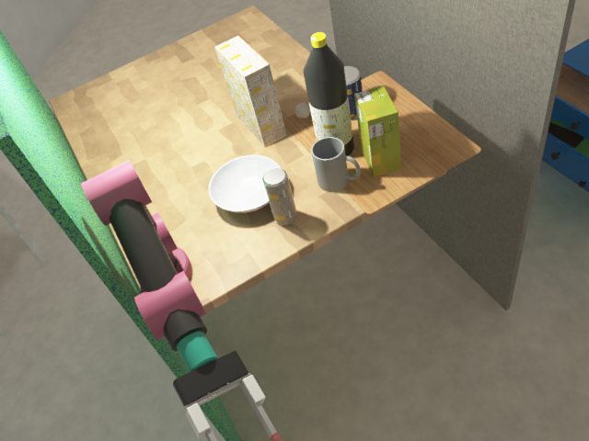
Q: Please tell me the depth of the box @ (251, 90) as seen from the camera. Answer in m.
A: 1.33 metres
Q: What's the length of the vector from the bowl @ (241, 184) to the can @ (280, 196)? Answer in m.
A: 0.21 metres
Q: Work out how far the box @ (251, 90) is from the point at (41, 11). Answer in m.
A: 2.96 metres
